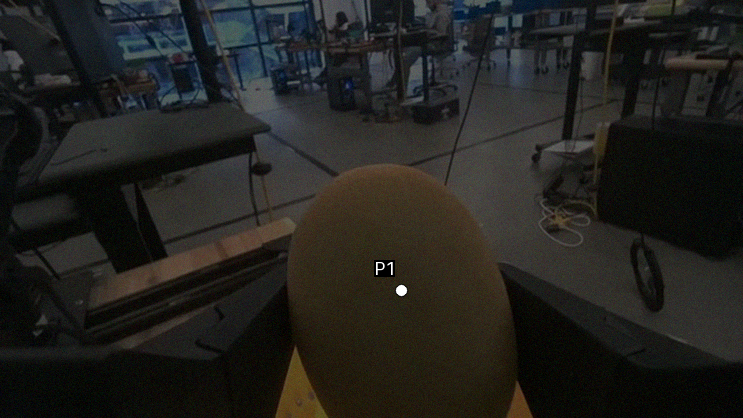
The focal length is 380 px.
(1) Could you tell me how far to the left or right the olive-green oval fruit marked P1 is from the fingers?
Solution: 0.3 cm to the left
